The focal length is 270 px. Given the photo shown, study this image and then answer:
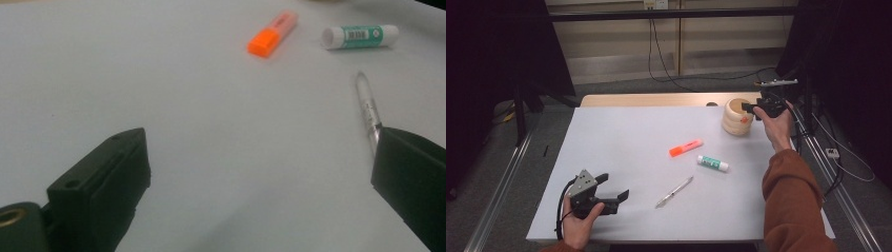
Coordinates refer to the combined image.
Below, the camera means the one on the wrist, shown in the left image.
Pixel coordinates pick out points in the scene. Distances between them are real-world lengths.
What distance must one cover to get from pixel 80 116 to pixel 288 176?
0.16 meters

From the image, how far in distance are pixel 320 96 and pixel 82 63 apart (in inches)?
8.76

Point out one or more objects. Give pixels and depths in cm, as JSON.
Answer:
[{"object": "silver pen", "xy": [368, 109], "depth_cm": 22.7}, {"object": "highlighter", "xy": [272, 33], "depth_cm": 30.0}]

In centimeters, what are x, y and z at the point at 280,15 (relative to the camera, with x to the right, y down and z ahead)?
(7.5, -14.2, 33.8)

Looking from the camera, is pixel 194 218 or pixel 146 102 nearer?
pixel 194 218

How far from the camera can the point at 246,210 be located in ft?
0.52

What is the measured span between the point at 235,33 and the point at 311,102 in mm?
140

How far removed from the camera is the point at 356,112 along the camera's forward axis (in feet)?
0.77

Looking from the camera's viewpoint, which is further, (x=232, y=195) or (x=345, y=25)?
(x=345, y=25)

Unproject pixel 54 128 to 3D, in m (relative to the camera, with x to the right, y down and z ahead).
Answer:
(-0.118, 0.001, 0.193)

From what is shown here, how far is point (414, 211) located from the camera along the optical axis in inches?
2.85

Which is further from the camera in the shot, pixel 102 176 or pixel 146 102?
pixel 146 102

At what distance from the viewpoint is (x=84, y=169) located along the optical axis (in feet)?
0.23

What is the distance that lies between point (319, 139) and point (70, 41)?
0.26 meters

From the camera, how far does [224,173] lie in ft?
0.58

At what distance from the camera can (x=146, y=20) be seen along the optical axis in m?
0.33

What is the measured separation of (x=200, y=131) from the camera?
0.20 meters

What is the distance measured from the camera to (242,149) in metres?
0.19
